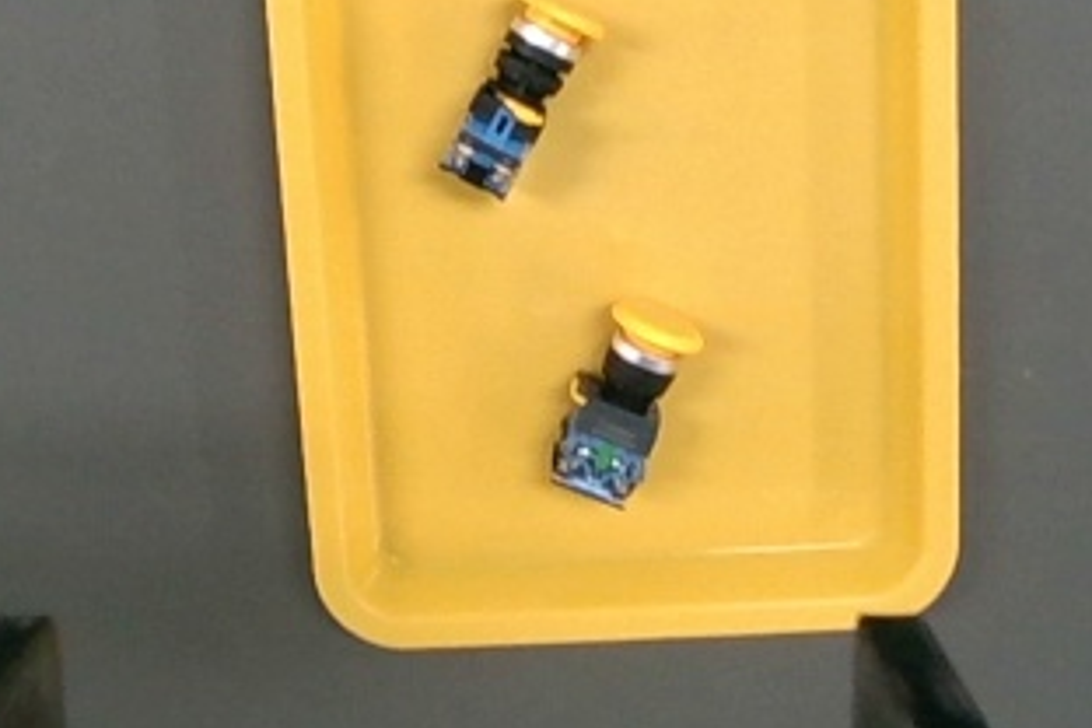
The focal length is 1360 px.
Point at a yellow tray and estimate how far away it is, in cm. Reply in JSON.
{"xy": [740, 166], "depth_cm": 55.8}
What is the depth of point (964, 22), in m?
0.548
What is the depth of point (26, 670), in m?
0.141
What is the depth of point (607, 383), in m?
0.546
